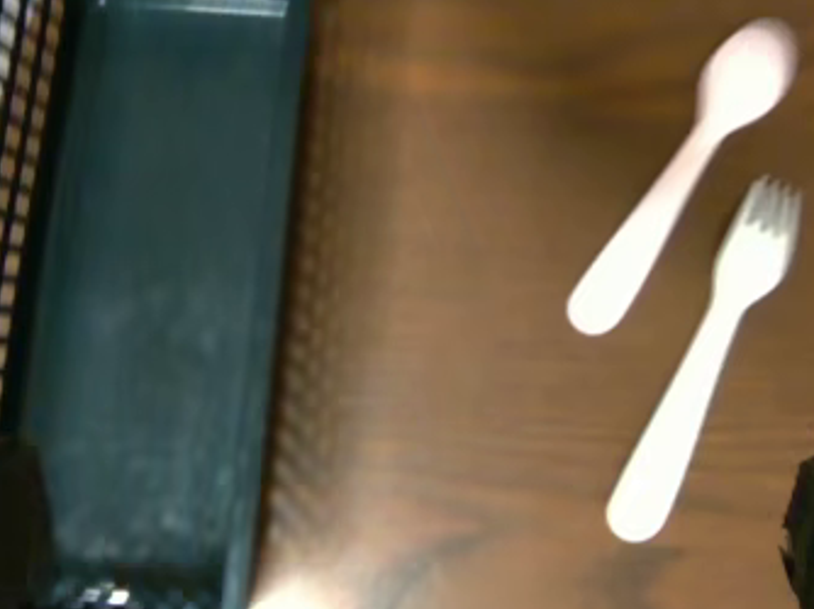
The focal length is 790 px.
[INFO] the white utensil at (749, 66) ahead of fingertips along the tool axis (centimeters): 27.3
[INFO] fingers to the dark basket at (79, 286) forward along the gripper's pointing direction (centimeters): 22.0
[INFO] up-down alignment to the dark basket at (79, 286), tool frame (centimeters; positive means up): -9.4
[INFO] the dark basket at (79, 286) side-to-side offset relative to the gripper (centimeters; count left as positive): 14.2
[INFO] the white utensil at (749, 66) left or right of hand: right
